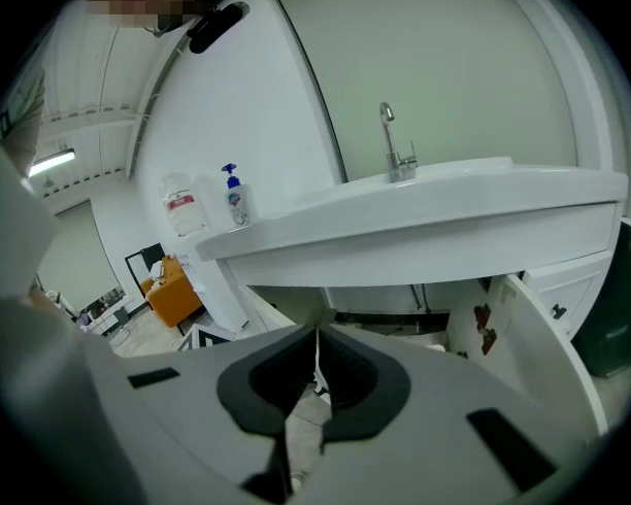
[INFO] measured distance point (428, 309) to the faucet @ (399, 166): 23.8 in
[INFO] camera-to-blue-topped soap bottle @ (235, 197) distance: 12.3 in
[INFO] point (203, 263) depth estimate: 38.7 in
[INFO] farthest of the faucet @ (399, 166) and the sink @ (428, 197): the faucet
[INFO] camera range to point (238, 241): 10.2 in
[INFO] point (355, 172) ↔ point (357, 181) distance: 7.3 in
[INFO] d(the blue-topped soap bottle @ (235, 197), the sink @ (428, 197)): 13.8 in
[INFO] distance from point (203, 263) to point (369, 200): 47.2 in
